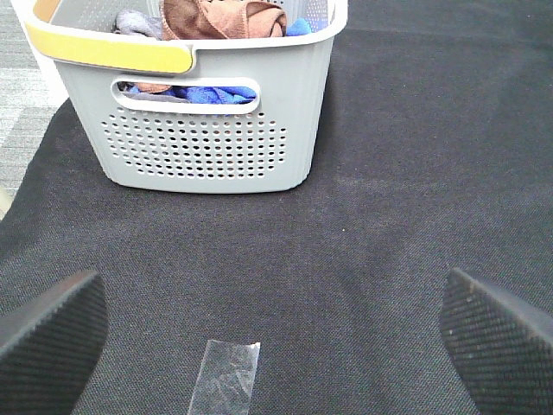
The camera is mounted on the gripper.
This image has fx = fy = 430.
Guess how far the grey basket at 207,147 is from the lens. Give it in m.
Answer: 0.411
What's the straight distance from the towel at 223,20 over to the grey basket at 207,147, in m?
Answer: 0.214
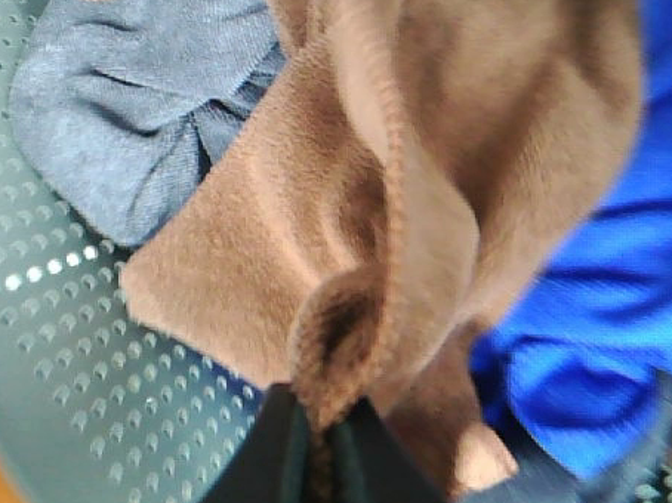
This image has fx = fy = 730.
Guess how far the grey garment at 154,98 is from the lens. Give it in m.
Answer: 0.294
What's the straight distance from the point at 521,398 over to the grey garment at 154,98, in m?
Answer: 0.182
